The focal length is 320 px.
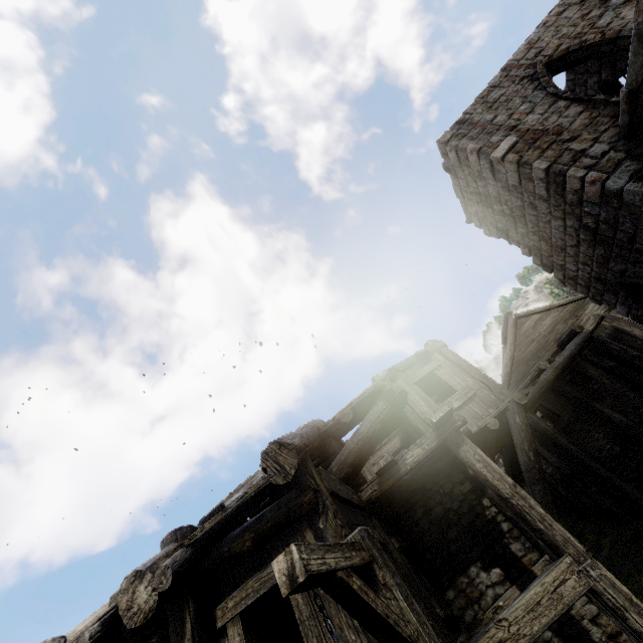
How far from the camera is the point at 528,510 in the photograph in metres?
5.49

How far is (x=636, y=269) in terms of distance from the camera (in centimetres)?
862

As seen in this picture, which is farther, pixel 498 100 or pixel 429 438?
pixel 498 100

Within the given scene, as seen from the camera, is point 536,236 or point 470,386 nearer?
point 470,386

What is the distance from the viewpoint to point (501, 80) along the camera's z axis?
9.88m

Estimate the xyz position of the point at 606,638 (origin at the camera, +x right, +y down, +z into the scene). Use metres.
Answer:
(5.11, 5.69, 5.77)

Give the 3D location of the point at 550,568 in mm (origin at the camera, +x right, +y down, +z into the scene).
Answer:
(3607, 3893, 5074)

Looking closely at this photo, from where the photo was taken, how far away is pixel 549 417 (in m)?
18.8

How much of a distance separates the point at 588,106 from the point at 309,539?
37.1ft

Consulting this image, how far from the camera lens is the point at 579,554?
497cm

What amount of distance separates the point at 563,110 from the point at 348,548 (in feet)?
36.4

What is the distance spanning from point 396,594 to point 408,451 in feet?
14.1

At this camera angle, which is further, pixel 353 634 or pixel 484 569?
pixel 484 569

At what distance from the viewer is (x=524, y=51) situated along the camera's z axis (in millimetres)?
9805

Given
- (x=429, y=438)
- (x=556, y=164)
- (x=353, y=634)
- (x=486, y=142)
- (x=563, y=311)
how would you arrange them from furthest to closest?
1. (x=563, y=311)
2. (x=486, y=142)
3. (x=556, y=164)
4. (x=429, y=438)
5. (x=353, y=634)

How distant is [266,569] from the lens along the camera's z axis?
4246 mm

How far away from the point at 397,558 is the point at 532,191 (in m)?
9.71

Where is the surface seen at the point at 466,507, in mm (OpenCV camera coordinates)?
(3464, 4447, 7672)

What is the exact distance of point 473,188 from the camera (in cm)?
1111

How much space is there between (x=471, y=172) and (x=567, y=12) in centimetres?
497

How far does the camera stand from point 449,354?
33.1ft

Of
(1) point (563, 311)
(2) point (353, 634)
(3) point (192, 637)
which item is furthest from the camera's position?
(1) point (563, 311)

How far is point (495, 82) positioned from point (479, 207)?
147 inches
